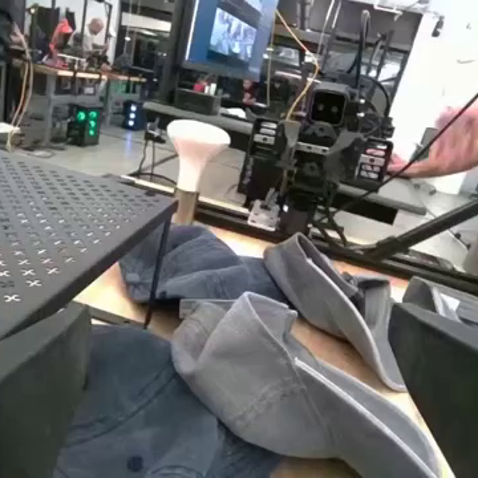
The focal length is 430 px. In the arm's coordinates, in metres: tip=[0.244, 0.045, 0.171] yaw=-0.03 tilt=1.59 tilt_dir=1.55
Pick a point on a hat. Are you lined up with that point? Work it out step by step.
Hat: at (296, 406)
Where the gripper would land if it went straight down: below the picture
Error right in the picture: about 0.079 m
Error up in the picture: about 0.131 m
Picture right, in the arm's axes = (cos(yaw), sin(yaw)) = (cos(-0.03), sin(-0.03)) = (1.000, -0.030)
Picture up, in the arm's axes = (-sin(yaw), cos(yaw)) = (0.030, 1.000)
Move = error right * picture right + error up * picture up = 0.079 * (1.000, -0.030) + 0.131 * (0.030, 1.000) = (0.083, 0.129) m
Goal = tip + move = (0.244, 0.045) + (0.083, 0.129) = (0.327, 0.174) m
Length of the move = sqrt(0.083^2 + 0.129^2) = 0.153 m
Lined up (within 0.02 m)? 0.153 >= 0.02, so no
